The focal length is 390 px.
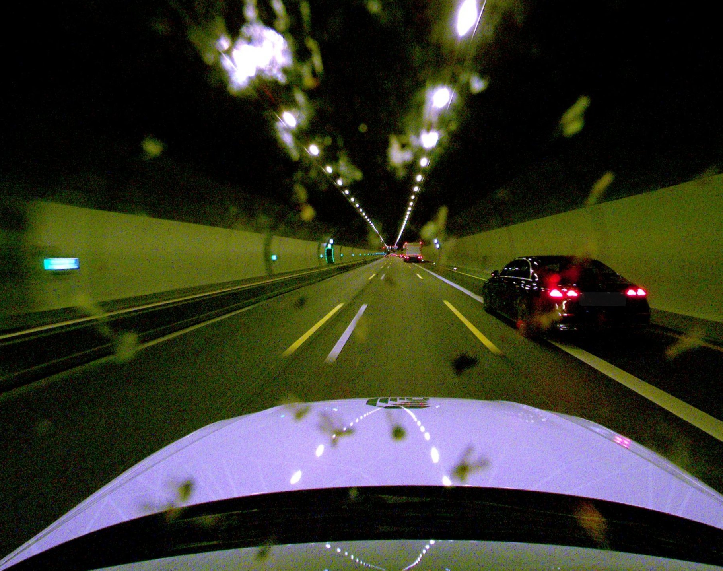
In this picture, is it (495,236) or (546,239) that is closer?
(546,239)

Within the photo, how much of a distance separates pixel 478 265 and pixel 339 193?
14.6 m

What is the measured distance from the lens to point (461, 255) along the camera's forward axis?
132 ft

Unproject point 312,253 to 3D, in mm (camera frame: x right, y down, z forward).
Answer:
(-5602, -3852, 46515)

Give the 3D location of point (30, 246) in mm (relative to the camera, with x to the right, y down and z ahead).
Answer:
(-9016, -1099, 11359)

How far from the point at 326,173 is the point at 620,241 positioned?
69.3 feet

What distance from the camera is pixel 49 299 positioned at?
462 inches

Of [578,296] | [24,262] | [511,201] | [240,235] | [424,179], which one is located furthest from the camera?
[424,179]

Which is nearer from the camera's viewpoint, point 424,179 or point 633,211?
point 633,211

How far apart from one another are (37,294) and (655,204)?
16.6 metres

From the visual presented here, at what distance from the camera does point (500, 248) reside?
80.3ft

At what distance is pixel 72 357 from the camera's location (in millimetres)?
6083

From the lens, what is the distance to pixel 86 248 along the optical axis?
13.3 m

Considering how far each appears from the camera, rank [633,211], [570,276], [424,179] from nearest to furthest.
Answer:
1. [570,276]
2. [633,211]
3. [424,179]

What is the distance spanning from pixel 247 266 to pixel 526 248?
1757cm

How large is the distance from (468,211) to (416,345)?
79.4 feet

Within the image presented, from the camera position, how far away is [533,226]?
17747mm

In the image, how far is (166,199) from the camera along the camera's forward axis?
16.5m

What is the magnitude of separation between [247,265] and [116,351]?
20369 millimetres

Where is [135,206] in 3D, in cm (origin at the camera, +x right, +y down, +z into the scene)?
(-838, -295, 1500)

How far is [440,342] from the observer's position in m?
6.48

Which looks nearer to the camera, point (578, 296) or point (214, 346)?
point (578, 296)

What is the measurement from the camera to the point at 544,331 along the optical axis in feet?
19.4
